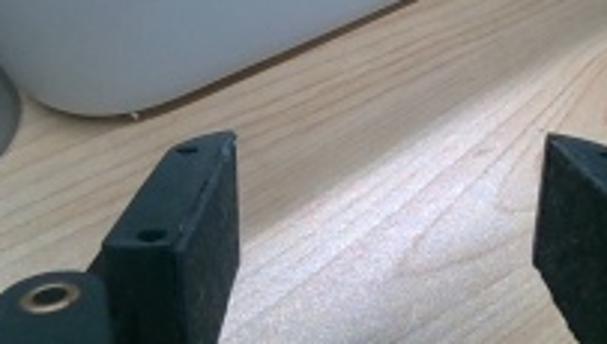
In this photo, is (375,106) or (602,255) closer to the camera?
(602,255)

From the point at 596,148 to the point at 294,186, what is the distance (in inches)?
3.03

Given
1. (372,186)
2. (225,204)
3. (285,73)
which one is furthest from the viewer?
(285,73)

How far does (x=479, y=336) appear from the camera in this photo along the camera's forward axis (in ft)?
0.430

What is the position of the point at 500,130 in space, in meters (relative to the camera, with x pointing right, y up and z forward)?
(0.052, 0.011, 0.169)

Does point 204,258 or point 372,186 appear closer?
point 204,258

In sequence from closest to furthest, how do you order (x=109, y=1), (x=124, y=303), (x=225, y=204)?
(x=124, y=303) < (x=225, y=204) < (x=109, y=1)

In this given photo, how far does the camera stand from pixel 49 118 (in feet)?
0.545

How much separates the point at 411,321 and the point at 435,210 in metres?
0.030

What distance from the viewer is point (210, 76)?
0.549 ft

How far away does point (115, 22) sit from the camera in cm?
13.8

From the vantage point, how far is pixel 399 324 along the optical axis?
13.3 cm

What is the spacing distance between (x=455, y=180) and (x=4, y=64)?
11.4cm

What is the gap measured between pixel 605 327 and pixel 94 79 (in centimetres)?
11.7

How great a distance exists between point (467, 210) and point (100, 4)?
0.306 feet

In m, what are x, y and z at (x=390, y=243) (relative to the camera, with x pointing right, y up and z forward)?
(0.019, -0.016, 0.145)

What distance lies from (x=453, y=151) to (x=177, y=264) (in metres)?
0.108

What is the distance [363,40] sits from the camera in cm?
19.0

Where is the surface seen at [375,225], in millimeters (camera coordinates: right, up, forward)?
(16, -12, 148)

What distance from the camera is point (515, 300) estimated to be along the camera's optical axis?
0.448ft

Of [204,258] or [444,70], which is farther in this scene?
[444,70]

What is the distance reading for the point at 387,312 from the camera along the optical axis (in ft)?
0.441

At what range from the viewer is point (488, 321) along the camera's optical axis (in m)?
0.133
